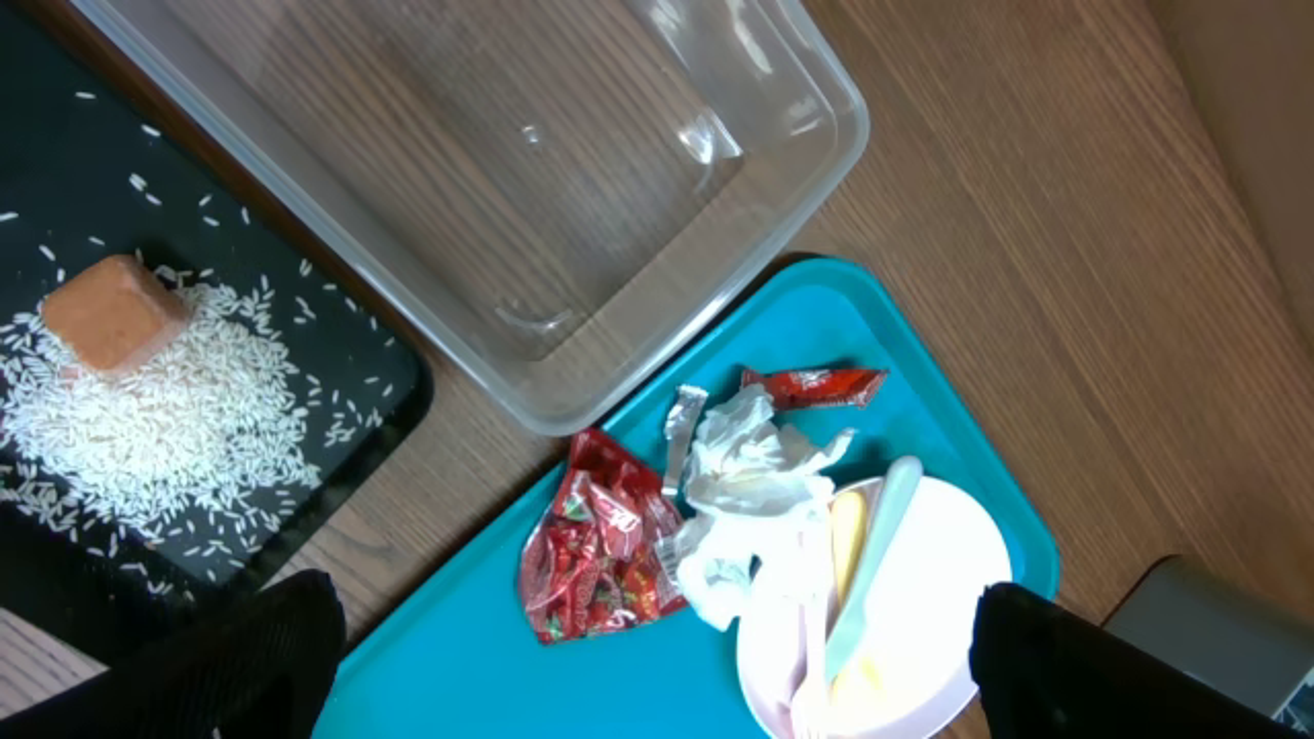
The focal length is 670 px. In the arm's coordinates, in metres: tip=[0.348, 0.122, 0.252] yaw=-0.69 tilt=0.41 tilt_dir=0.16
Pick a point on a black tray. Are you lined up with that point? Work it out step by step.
Black tray: at (74, 140)
Spot straight below the gripper: (534, 392)
Error right in the image: about -0.180 m
Error up in the image: about 0.099 m
Image right, in the arm's axes = (cos(yaw), sin(yaw)) = (cos(-0.69), sin(-0.69)) = (0.771, -0.637)
Image up, in the arm's axes = (-sin(yaw), cos(yaw)) = (0.637, 0.771)
Move = error right * image right + error up * image up = -0.180 * (0.771, -0.637) + 0.099 * (0.637, 0.771) = (-0.076, 0.191) m
New position = tip + move = (0.348, 0.122) + (-0.076, 0.191) = (0.272, 0.313) m
Distance to move = sqrt((-0.076)^2 + 0.191^2) = 0.206 m
Lined up (within 0.02 m)? 0.206 >= 0.02, so no
